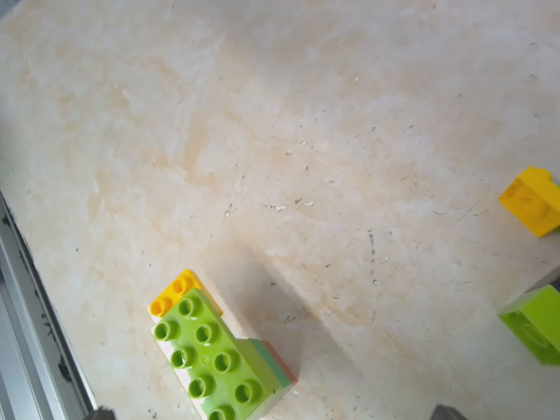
<question>Suppose the photo fades out column by column, beginning on the right. Is the green brick at column 551, row 327 gone before the middle of the picture?
1: yes
2: no</question>
<answer>1</answer>
<question>If the yellow brick at column 531, row 198 were pushed directly toward the centre of the photo, which way would it move in the image, right or left?
1: right
2: left</question>
<answer>2</answer>
